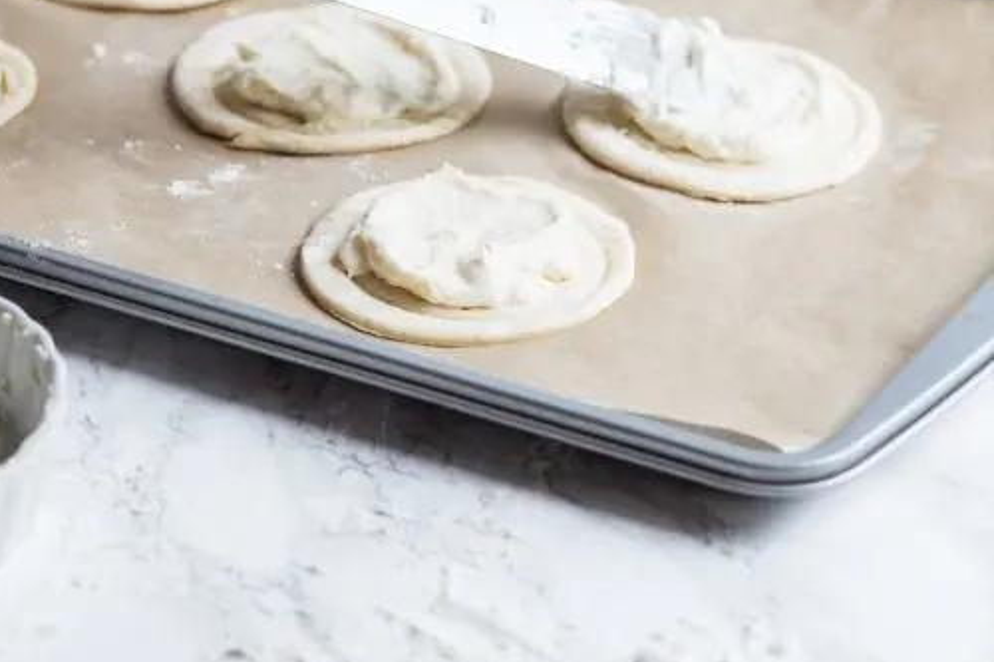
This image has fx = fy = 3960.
(1) How far from the white frosting swirl at <468, 241> is point <895, 185>?
[1] 12.7 cm [2] 19.1 cm
Solution: 1
(2) Estimate how far from the lens the white frosting swirl at <468, 241> is.
[1] 102.4 cm [2] 60.6 cm
Solution: 1
(3) What's the distance between point <474, 557> and point <132, 203>?
[1] 17.2 cm [2] 35.7 cm
Solution: 1
(4) What depth would a depth sensor at the camera report for point <474, 557>?
[1] 158.8 cm [2] 93.2 cm
Solution: 2
(5) Could you estimate how far point <132, 203> is from the camera?
[1] 53.2 cm [2] 105.6 cm
Solution: 2
